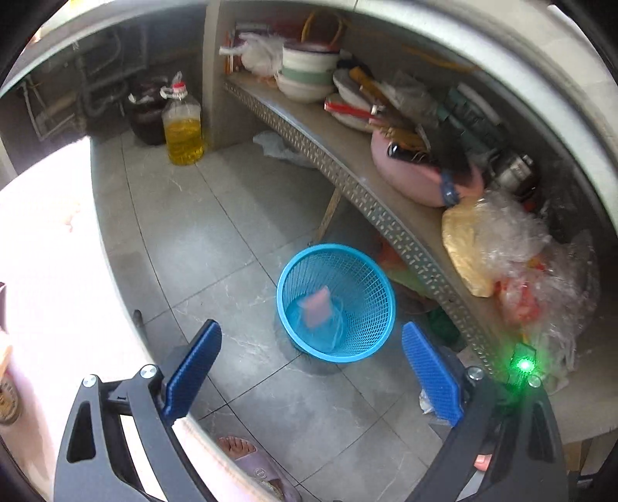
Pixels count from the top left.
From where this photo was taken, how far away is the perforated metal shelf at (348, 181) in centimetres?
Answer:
Close to 42.3cm.
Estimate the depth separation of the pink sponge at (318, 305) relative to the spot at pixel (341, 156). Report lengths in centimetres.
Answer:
Depth difference is 15.0cm.
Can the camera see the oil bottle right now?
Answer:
Yes.
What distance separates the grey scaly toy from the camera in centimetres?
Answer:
I can't tell, because I don't see any grey scaly toy.
